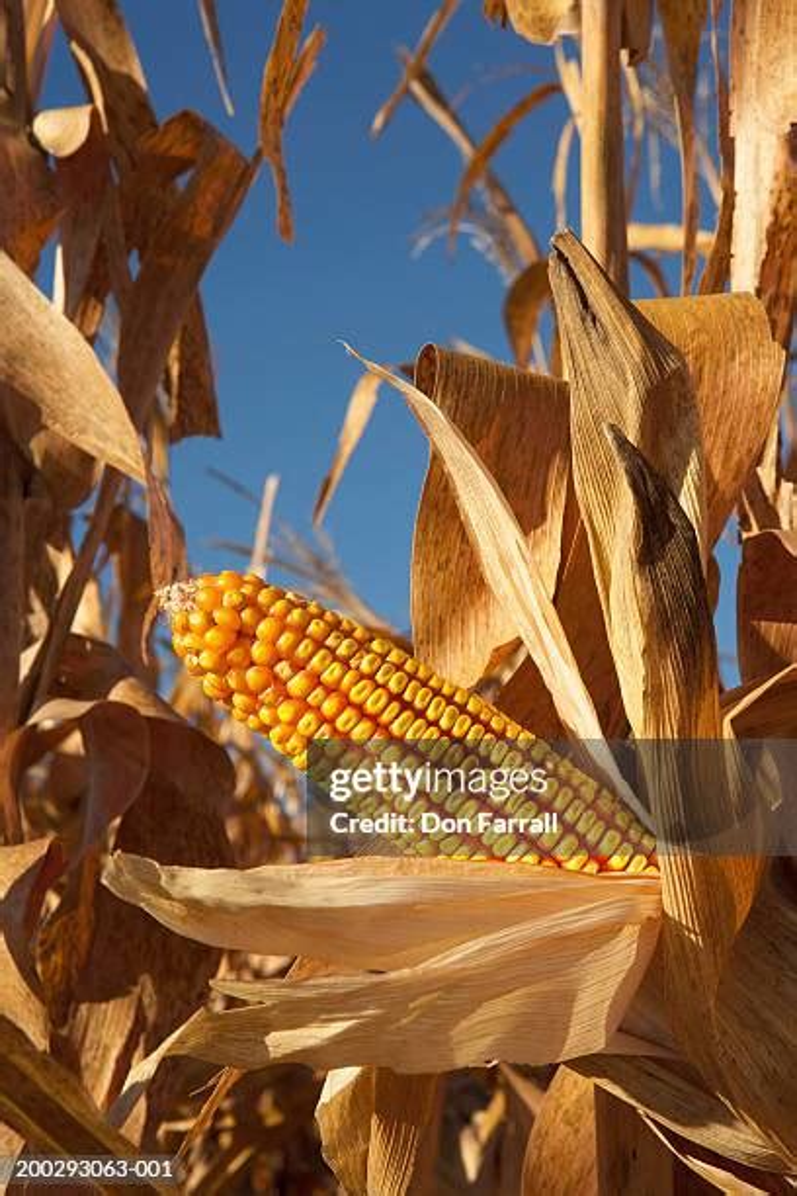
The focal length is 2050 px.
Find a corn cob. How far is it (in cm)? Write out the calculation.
Position in the image: (387, 712)
Edge pixels: (161, 595), (653, 868)
Apparent size = √((653 − 161)² + (868 − 595)²) = 563 px
Real size ≈ 17.5 cm
Distance = focal length × real size / apparent size = 2050 × 17.5 / 563 = 63.7 cm
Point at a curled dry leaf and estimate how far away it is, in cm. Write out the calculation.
Position in the image: (426, 993)
Edge pixels: (106, 880), (645, 966)
Apparent size = √((645 − 106)² + (966 − 880)²) = 546 px
Real size ≈ 15.6 cm
Distance = focal length × real size / apparent size = 2050 × 15.6 / 546 = 58.6 cm
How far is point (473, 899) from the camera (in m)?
0.59
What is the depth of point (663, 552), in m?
0.56
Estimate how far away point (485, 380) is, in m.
0.73
